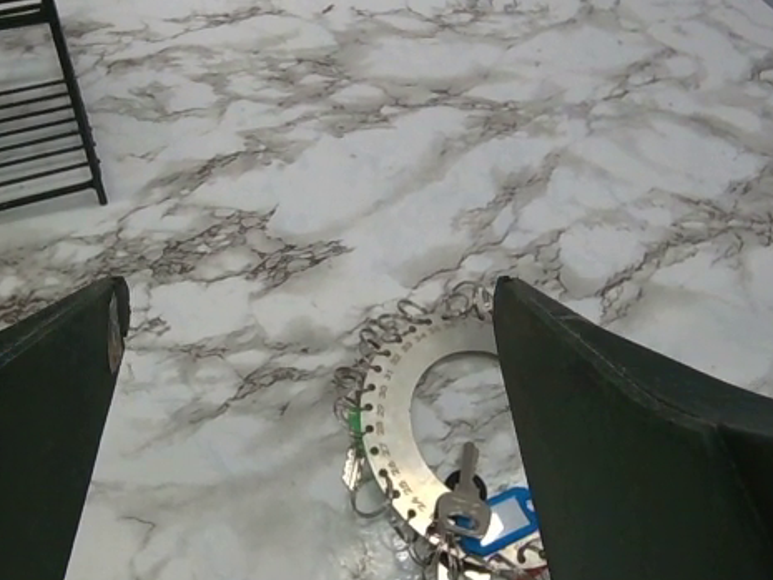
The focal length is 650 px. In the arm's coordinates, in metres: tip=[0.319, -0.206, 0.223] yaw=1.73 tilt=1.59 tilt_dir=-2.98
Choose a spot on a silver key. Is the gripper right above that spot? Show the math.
Silver key: pixel (462, 514)
Where the gripper would land: (260, 539)
Gap right in the image ≈ 0.094 m
Gap up in the image ≈ 0.010 m
Image right, in the arm's axes = (cos(yaw), sin(yaw)) = (cos(1.73), sin(1.73)) = (-0.159, 0.987)
Image up, in the arm's axes = (-sin(yaw), cos(yaw)) = (-0.987, -0.159)
Move = gap right × image right + gap up × image up = 0.094 × (-0.159, 0.987) + 0.010 × (-0.987, -0.159) = (-0.025, 0.091) m
New position = tip + move = (0.319, -0.206) + (-0.025, 0.091) = (0.294, -0.115) m
Length of the move = √((-0.025)² + 0.091²) = 0.094 m
Lined up (within 0.02 m)? 0.094 ≥ 0.02, so no
